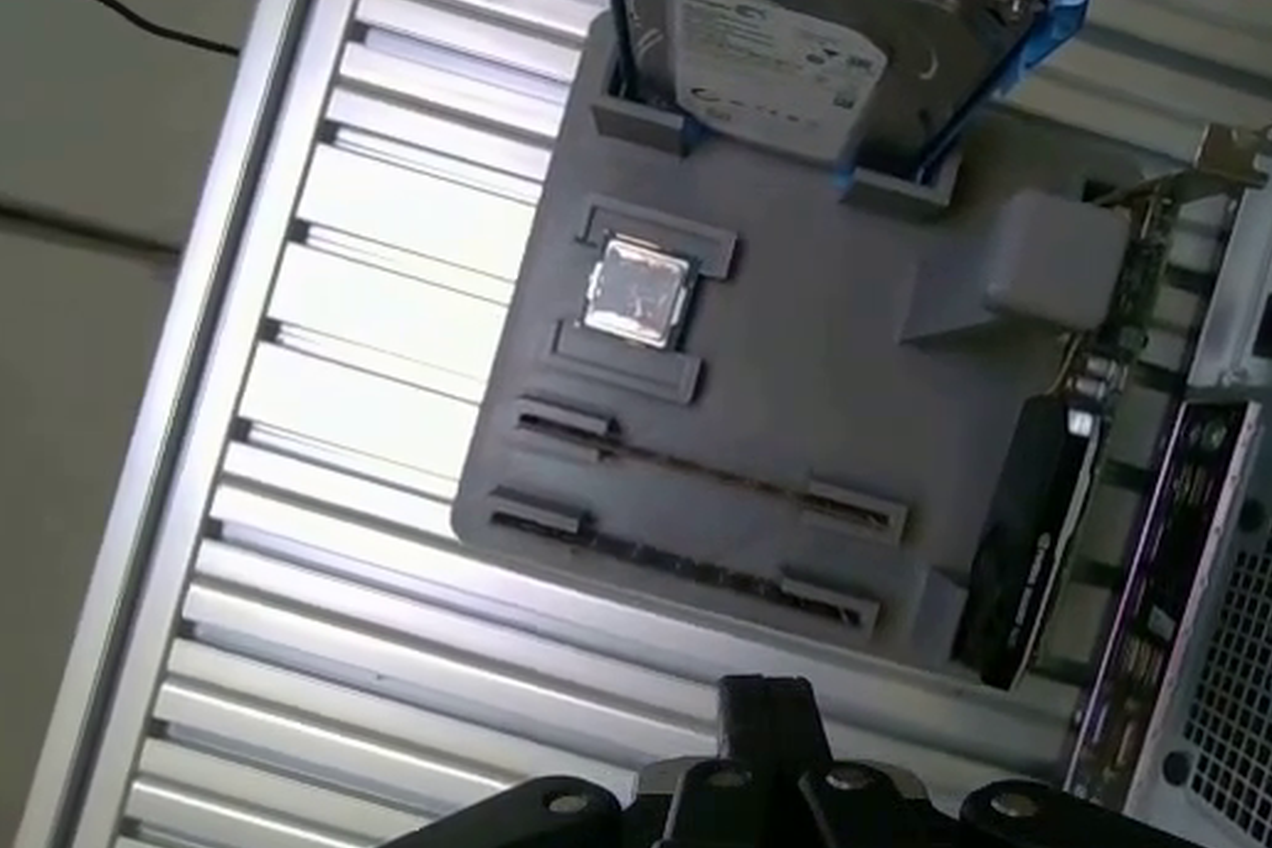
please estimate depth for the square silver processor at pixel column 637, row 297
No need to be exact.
35 cm
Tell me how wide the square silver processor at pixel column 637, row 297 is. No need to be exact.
4 cm
